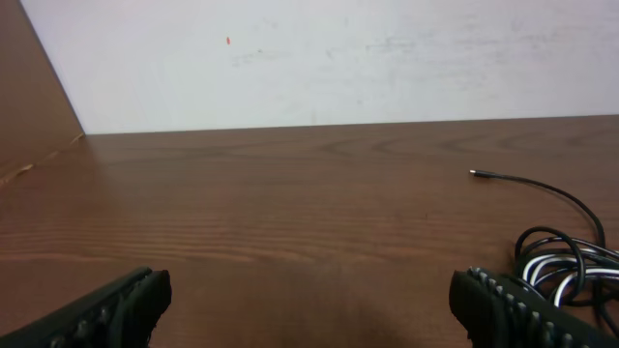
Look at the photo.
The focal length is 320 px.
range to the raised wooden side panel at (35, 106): 55.9 cm
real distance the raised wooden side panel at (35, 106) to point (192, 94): 27.5 cm
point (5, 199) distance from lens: 46.6 cm
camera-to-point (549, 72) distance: 54.0 cm
